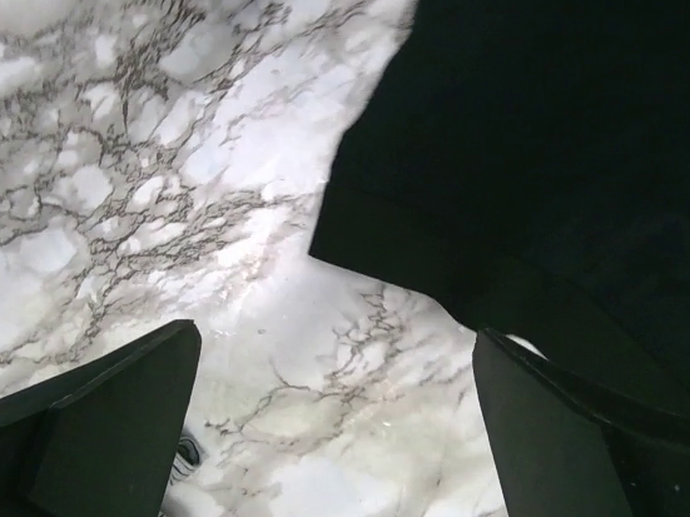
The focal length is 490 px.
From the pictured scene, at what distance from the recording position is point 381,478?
27.3cm

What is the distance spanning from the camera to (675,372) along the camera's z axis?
0.800 ft

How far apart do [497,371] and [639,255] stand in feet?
0.505

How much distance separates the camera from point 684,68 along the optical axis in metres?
0.219

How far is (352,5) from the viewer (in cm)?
23.5

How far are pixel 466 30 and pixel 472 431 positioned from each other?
202 millimetres

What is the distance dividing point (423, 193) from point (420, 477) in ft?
0.520

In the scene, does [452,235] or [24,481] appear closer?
[24,481]

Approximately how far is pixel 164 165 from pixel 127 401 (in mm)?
179

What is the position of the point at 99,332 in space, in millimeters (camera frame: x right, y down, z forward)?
(-139, 42, 274)

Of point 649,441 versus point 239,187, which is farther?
point 239,187

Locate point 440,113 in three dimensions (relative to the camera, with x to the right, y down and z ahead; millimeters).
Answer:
(44, -67, 231)

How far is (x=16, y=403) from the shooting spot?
0.083m

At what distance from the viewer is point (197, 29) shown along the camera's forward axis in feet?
0.798

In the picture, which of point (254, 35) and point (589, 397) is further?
point (254, 35)

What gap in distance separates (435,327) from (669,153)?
5.33 inches

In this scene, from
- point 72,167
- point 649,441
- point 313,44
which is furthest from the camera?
point 72,167

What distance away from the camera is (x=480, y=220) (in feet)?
0.776

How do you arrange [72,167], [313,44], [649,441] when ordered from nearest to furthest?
[649,441] < [313,44] < [72,167]

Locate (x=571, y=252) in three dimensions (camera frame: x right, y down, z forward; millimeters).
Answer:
(109, -3, 235)

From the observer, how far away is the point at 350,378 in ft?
0.869

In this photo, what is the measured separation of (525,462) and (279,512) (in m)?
0.224

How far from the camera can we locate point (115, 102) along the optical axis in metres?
0.253
